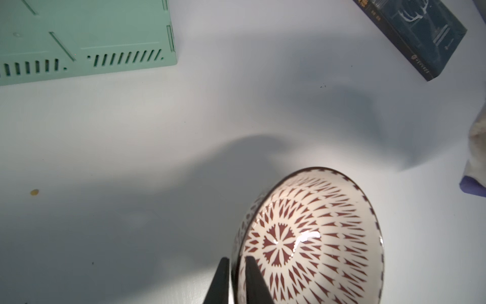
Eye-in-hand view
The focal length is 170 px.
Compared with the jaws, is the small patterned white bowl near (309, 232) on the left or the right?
Right
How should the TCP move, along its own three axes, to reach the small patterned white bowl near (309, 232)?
Right 0.060 meters, down 0.025 meters, forward 0.040 meters
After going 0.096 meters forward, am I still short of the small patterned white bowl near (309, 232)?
No
